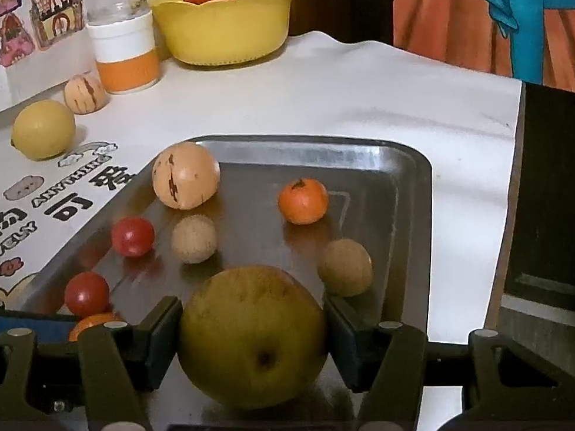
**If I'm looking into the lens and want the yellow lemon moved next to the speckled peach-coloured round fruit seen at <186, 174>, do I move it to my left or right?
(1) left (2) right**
1

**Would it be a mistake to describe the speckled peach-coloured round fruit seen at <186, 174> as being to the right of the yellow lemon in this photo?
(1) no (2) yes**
1

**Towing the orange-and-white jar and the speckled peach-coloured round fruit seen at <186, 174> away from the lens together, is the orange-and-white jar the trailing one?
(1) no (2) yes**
1

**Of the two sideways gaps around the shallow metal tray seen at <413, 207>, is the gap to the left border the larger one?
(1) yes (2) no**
1

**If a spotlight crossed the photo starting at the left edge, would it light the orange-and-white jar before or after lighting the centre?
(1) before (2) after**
1

